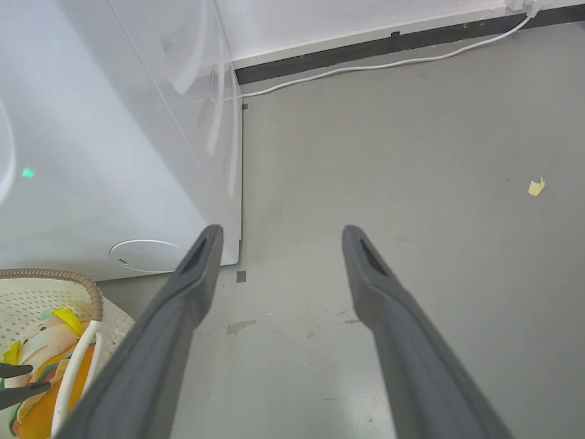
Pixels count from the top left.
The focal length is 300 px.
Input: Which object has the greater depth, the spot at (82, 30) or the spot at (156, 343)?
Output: spot at (82, 30)
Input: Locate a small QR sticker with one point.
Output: no small QR sticker visible
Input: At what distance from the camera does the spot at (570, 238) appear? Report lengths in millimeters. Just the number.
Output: 457
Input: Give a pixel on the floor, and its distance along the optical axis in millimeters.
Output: (434, 183), 542 mm
